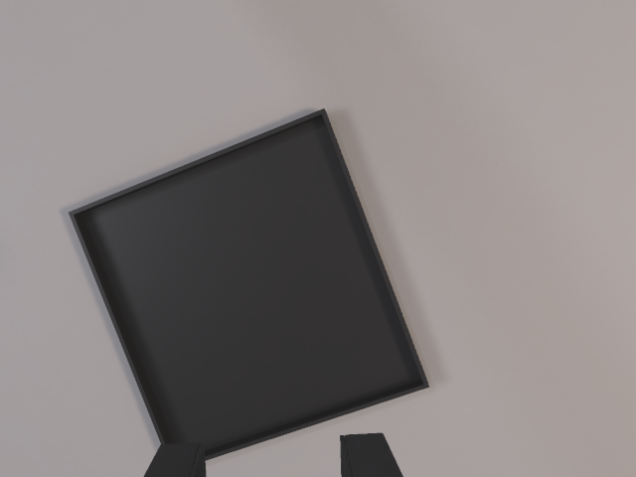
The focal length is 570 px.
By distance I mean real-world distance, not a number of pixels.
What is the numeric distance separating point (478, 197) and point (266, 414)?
0.528ft

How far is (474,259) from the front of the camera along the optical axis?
29.7cm

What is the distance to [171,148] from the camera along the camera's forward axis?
306mm

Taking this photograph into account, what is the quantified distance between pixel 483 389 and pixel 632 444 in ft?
0.262

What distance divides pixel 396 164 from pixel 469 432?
14.7 centimetres

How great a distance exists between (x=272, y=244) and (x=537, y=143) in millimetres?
144

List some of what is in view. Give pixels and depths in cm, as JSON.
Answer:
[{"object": "tray", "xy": [250, 291], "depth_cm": 30.6}]

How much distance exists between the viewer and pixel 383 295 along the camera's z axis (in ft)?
0.984

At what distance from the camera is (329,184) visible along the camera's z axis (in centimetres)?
29.7

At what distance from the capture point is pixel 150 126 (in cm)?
30.6

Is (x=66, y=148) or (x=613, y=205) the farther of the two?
(x=66, y=148)

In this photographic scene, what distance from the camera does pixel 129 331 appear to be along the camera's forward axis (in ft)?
1.029

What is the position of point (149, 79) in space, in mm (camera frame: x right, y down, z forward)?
(-90, -85, 304)

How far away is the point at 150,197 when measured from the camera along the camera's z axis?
1.004 ft

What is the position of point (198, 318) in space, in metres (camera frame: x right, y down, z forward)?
(-0.065, 0.043, 0.310)

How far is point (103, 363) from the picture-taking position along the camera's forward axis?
320mm
